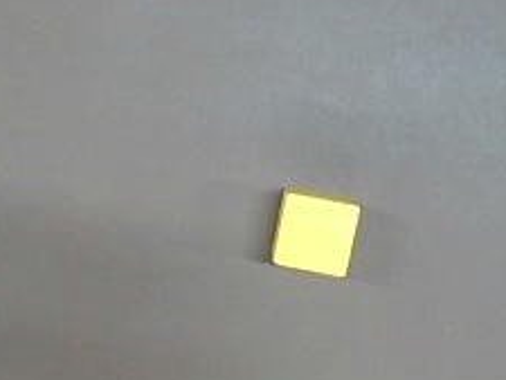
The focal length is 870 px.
Prompt: Determine whether the block is wider than 1 inch. Return JSON.
Response: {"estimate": true}

Prompt: What depth would a depth sensor at the camera report for the block? Use inches. Return JSON.
Response: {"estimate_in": 22.8}

